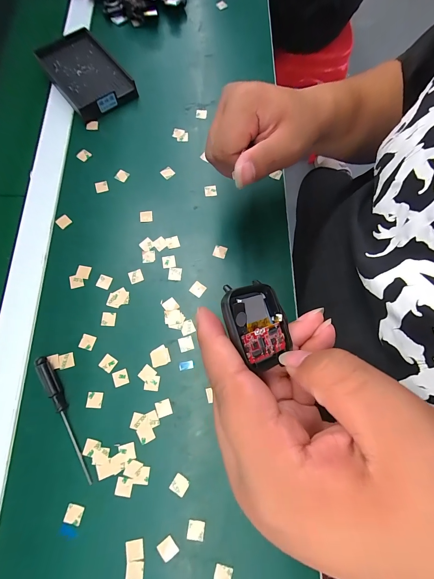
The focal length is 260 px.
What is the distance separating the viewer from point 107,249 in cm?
32.5

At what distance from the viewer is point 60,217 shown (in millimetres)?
332

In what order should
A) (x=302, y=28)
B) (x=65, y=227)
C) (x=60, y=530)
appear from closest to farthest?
(x=60, y=530)
(x=65, y=227)
(x=302, y=28)

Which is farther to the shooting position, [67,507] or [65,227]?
[65,227]

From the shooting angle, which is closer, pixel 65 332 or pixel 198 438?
pixel 198 438

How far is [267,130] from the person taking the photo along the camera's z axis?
20.8 centimetres

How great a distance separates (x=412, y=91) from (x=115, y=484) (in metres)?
0.512

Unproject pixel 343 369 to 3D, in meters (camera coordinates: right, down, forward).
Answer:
(0.050, 0.031, 0.102)

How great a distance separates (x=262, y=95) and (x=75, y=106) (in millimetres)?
310

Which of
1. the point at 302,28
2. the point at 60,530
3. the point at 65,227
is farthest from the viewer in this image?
the point at 302,28

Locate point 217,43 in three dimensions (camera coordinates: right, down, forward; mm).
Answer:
(0, -412, 437)

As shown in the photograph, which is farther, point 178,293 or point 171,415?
point 178,293

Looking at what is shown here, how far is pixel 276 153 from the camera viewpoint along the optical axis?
0.195m

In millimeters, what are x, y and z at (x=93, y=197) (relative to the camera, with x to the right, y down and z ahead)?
(-162, -121, 342)

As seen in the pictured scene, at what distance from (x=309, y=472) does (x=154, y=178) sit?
0.357 meters

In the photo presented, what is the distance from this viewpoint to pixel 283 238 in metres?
0.320

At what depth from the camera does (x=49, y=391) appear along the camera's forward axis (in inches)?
10.40

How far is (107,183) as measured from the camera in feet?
1.135

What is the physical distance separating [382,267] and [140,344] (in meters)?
0.246

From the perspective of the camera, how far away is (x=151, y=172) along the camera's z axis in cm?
35.2

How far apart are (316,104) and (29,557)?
0.488 m

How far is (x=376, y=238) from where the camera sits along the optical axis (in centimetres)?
23.9

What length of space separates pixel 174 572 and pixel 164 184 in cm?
41.3
